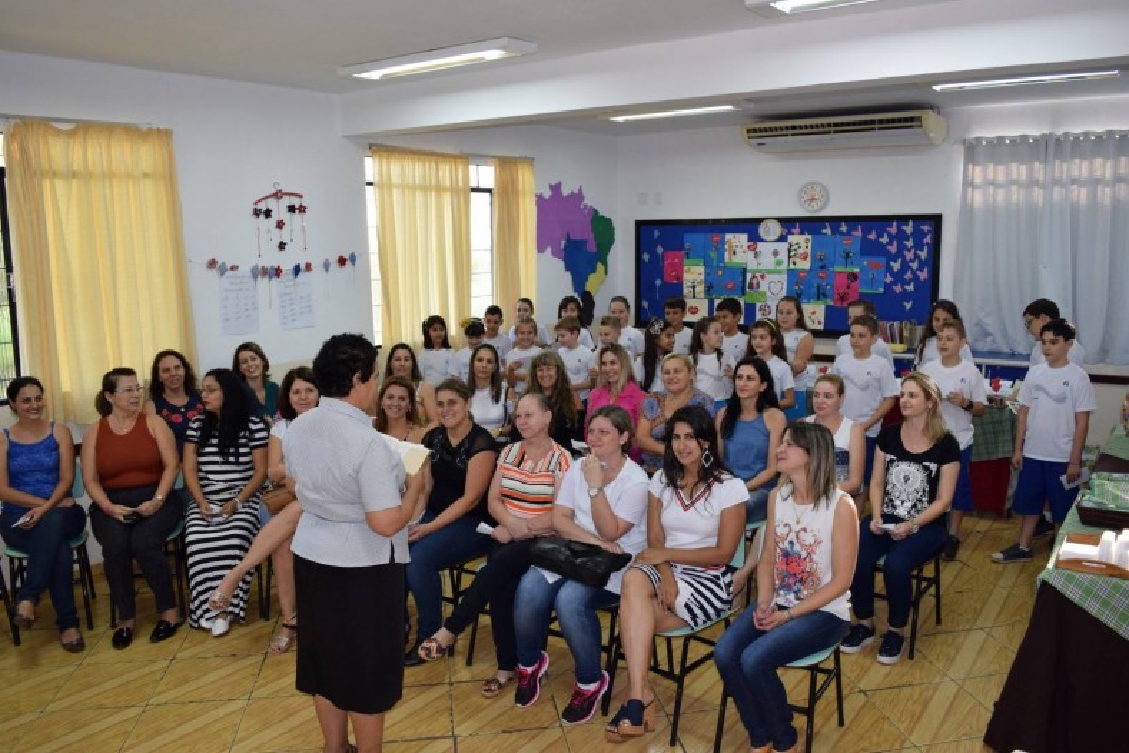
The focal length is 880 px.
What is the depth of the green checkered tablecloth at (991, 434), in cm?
568.0
